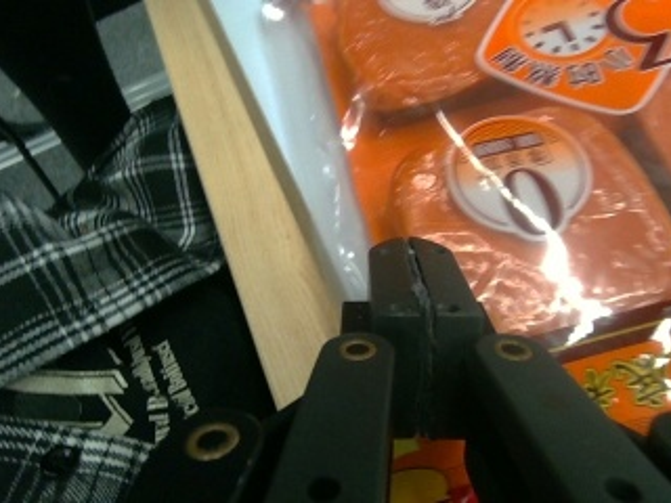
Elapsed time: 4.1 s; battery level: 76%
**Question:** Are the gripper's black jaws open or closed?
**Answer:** Closed

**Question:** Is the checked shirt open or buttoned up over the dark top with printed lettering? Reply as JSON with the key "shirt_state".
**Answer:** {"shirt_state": "open"}

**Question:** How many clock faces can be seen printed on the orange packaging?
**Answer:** Just one

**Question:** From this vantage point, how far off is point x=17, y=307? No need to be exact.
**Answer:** 181 mm

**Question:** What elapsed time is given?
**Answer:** The elapsed time is 4.1 s.

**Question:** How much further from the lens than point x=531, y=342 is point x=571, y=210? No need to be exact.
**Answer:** 58 mm

